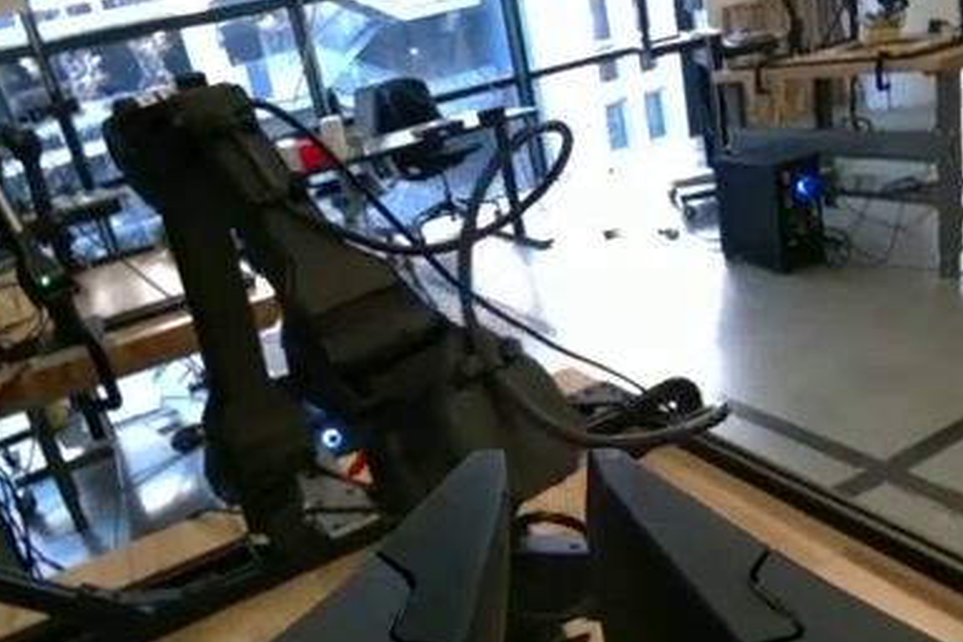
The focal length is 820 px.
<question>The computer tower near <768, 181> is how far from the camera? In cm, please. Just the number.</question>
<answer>344.7</answer>
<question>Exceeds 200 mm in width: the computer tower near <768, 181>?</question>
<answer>yes</answer>
